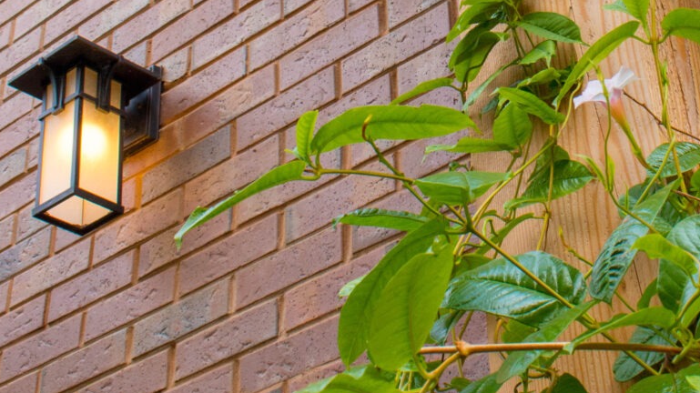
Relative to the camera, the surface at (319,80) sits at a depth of 2.8 m.
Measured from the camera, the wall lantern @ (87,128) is 2.9 m away.
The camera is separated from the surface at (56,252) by 3.1 m.
